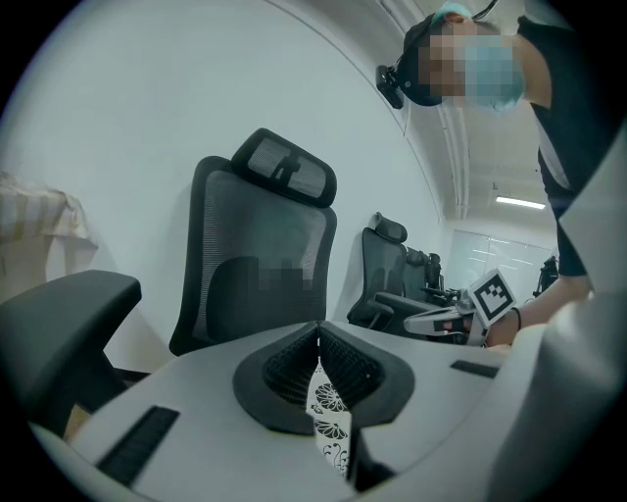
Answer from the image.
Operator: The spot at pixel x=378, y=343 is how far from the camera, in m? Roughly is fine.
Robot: Roughly 0.07 metres from the viewpoint.
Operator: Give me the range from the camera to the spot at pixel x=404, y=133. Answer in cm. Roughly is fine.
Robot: I'd estimate 109 centimetres.
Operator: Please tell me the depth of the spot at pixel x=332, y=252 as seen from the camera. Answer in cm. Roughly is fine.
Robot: Looks like 79 centimetres.
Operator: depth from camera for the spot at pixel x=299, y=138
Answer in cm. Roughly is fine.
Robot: About 54 centimetres.
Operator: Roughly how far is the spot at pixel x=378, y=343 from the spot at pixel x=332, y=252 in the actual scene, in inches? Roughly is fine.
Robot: Looks like 28 inches.
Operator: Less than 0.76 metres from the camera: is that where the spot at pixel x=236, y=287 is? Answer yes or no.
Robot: yes
